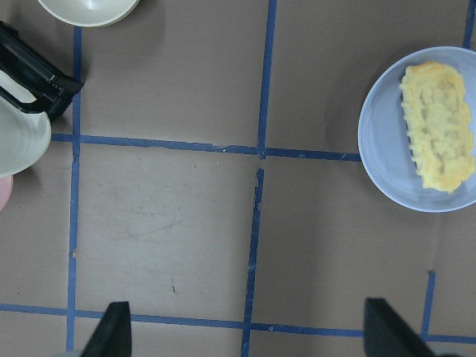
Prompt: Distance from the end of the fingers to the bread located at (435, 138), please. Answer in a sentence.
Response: The gap is 38.1 cm.

